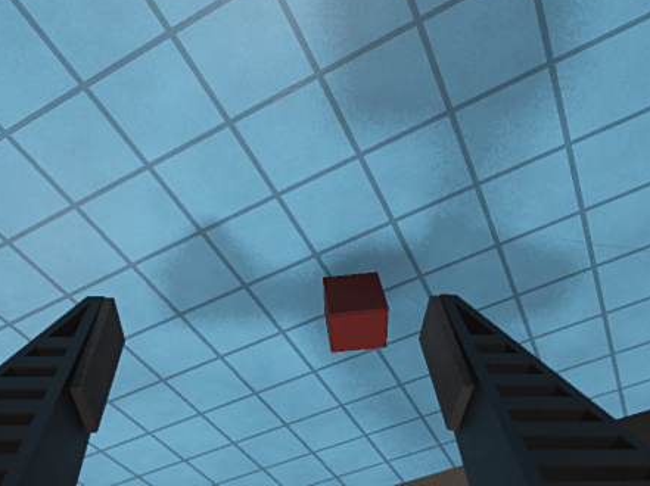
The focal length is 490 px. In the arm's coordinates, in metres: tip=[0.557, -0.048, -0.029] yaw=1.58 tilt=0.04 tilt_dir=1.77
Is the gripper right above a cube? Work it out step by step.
Cube: pixel (355, 312)
Where the gripper would land: (265, 172)
Offset right in the image ≈ 0.032 m
Offset up in the image ≈ -0.048 m
Image right, in the arm's axes = (cos(yaw), sin(yaw)) = (cos(1.58), sin(1.58)) = (-0.009, 1.000)
Image up, in the arm's axes = (-sin(yaw), cos(yaw)) = (-1.000, -0.009)
Move = offset right × image right + offset up × image up = 0.032 × (-0.009, 1.000) + (-0.048) × (-1.000, -0.009) = (0.048, 0.032) m
New position = tip + move = (0.557, -0.048) + (0.048, 0.032) = (0.605, -0.016) m
Length of the move = √(0.048² + 0.032²) = 0.058 m
Lined up (within 0.02 m)? 0.058 ≥ 0.02, so no
